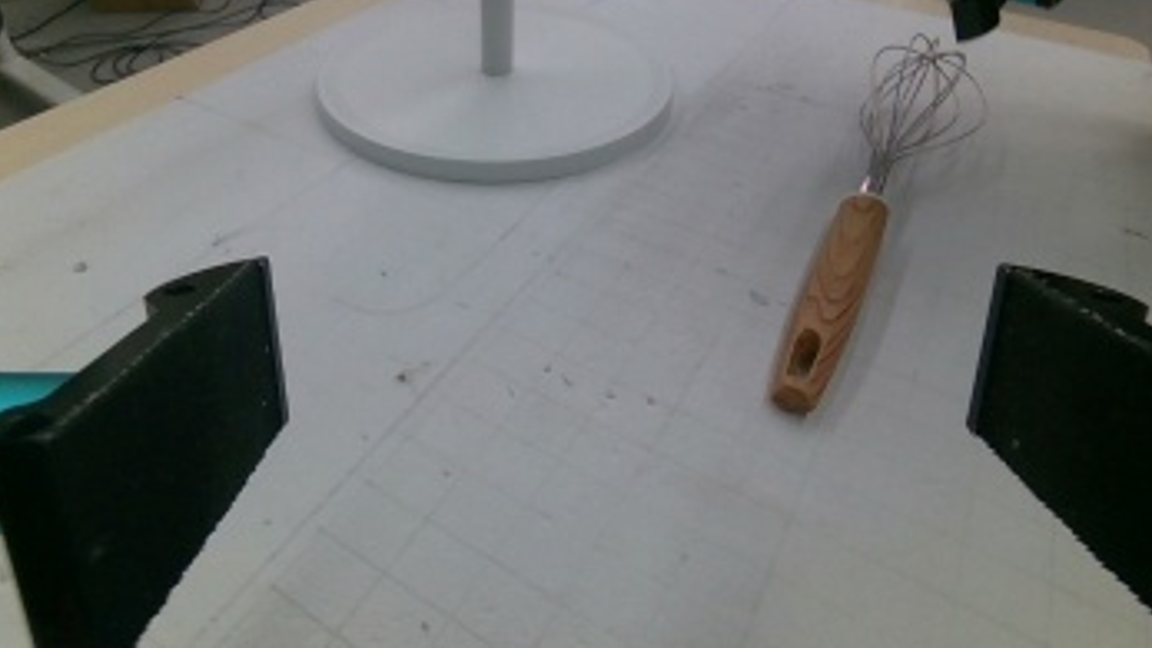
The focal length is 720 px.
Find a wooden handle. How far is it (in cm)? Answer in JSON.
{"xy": [844, 260], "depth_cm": 29.1}
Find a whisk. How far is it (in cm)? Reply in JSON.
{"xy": [914, 117], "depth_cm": 43.2}
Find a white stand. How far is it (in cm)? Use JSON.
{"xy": [532, 111], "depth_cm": 39.5}
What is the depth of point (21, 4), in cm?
207.4
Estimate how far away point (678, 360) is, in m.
0.28
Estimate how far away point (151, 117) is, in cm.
40.0
